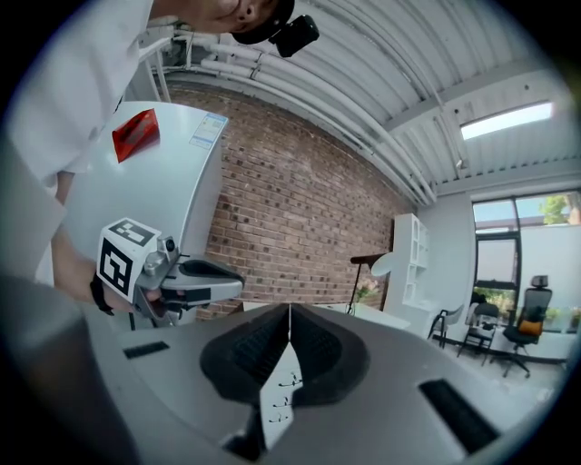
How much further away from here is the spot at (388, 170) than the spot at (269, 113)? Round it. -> 71 cm
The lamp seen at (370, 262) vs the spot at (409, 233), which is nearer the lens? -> The lamp seen at (370, 262)
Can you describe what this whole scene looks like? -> A wide fisheye view shows a bright room with a brick wall, a white ceiling with exposed pipes, and large windows with chairs nearby. On the left, a person in white holds a gripper device with black-and-white square markers beside a white table with a red item on it. Dark gripper jaws holding something thin and white fill the bottom of the view.
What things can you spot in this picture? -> A person, a red item on a white table, a hand-held gripper device, black gripper jaws, a brick wall, white shelves, chairs, windows and a ceiling light.
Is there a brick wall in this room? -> Yes, a brown brick wall runs along the room behind the white table.
